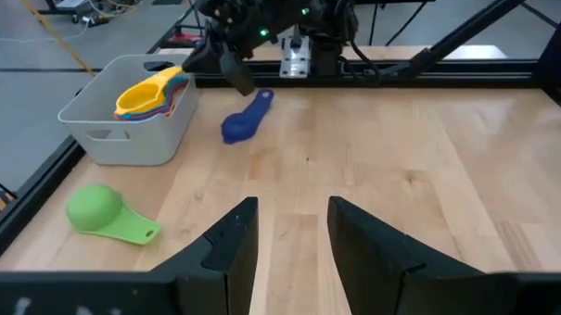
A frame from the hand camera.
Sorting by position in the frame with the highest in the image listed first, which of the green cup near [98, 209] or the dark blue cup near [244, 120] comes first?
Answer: the dark blue cup
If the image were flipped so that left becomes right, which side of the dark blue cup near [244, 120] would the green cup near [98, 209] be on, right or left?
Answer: right
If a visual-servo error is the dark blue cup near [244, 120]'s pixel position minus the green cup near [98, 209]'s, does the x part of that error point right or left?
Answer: right
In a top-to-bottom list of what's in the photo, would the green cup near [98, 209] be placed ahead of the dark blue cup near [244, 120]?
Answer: no
